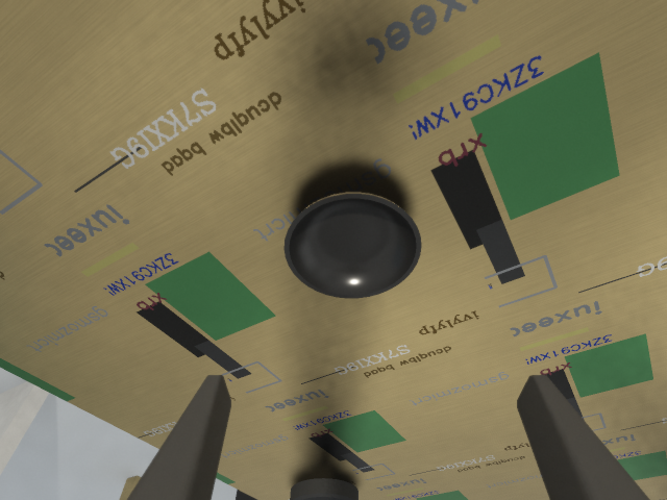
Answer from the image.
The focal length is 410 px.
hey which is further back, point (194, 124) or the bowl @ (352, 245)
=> The bowl @ (352, 245)
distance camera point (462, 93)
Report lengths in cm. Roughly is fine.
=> 20cm
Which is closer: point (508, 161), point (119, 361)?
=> Point (508, 161)
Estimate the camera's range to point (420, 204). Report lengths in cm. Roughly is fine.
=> 24cm
